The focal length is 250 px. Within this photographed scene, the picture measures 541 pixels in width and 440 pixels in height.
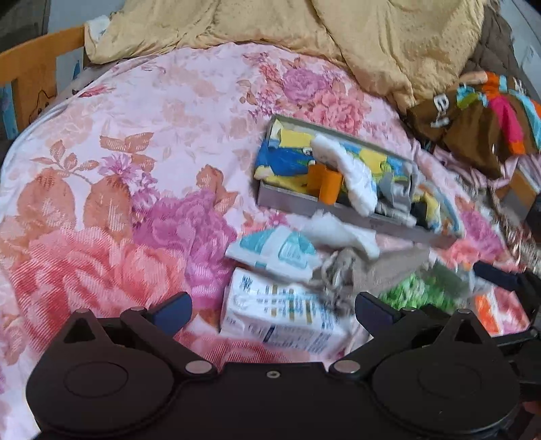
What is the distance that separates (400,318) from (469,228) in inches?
19.12

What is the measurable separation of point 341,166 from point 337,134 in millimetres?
249

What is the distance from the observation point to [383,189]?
344 mm

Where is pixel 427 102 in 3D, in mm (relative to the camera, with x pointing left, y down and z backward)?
(-421, -359, -529)

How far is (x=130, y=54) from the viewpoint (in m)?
0.38

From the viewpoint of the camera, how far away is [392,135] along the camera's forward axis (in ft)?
1.88

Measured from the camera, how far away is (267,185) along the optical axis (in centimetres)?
30.5

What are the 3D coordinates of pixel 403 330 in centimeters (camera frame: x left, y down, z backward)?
(-4.6, 3.4, -7.6)

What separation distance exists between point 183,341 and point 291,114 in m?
0.49

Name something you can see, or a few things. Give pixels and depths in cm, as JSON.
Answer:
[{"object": "carton", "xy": [282, 313], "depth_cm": 19.4}]

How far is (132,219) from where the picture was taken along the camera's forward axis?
179mm

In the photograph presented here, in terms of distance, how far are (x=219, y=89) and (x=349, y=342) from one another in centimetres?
46.3

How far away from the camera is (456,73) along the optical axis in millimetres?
504

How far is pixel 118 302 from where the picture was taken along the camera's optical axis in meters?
0.14

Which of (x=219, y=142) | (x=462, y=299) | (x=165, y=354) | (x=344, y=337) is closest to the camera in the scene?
(x=165, y=354)

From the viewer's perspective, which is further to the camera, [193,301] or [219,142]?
[219,142]

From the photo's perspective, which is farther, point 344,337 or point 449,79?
point 449,79

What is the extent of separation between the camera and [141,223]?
0.19 metres
